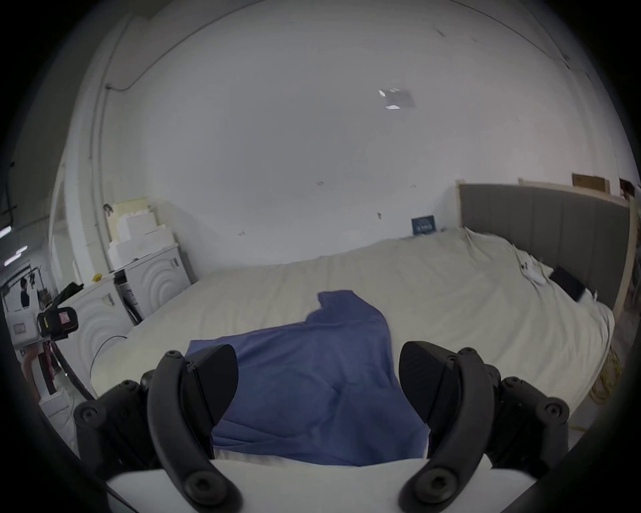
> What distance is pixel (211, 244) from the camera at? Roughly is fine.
about 55 inches
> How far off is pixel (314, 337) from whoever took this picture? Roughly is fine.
about 19 inches
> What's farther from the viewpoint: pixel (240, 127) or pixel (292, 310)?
pixel (240, 127)
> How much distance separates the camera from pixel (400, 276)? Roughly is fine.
about 28 inches
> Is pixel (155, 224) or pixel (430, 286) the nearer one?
pixel (430, 286)
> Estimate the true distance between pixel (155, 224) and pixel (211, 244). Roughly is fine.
about 21 inches
